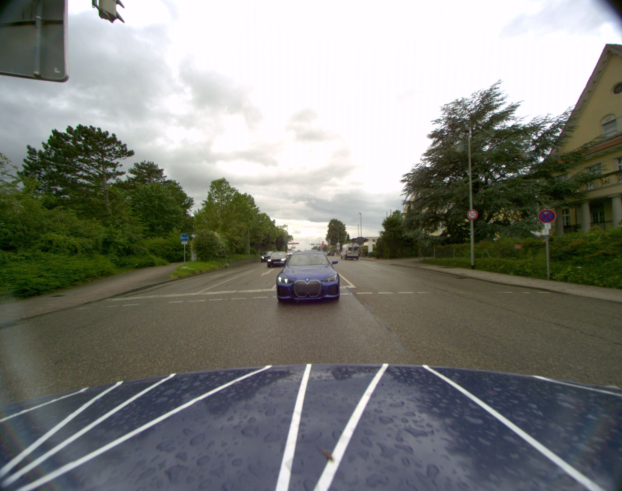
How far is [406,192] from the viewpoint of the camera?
23.4 meters

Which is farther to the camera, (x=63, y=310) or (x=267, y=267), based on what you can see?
(x=267, y=267)

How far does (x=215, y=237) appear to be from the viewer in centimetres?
2164

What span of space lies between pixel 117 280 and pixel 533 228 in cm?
2716

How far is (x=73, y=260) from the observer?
11841 mm

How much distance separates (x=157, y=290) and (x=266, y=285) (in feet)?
17.7

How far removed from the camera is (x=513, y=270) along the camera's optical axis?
37.3 feet

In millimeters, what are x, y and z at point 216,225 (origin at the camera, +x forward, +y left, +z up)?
(25857, 10831, 2241)

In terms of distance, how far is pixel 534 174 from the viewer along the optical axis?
19.6 metres

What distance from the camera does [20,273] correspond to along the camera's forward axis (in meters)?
8.40

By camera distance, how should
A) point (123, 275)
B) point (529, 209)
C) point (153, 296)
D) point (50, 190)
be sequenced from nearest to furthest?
1. point (153, 296)
2. point (529, 209)
3. point (123, 275)
4. point (50, 190)

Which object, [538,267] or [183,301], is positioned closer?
[183,301]

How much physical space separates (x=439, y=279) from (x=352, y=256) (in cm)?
2170

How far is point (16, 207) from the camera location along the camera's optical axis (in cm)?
814

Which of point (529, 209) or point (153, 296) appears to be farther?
point (529, 209)

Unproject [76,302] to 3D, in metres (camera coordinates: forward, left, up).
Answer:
(8.30, 8.70, -2.14)

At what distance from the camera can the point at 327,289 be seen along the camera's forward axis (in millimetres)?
6436

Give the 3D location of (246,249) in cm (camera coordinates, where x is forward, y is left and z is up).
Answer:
(3336, 949, -62)

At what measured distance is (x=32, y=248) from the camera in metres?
11.6

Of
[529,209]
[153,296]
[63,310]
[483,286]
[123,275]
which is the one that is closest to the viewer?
[63,310]

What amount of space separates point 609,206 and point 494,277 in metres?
16.2

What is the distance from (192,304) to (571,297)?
12.5m

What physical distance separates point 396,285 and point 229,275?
36.6 ft
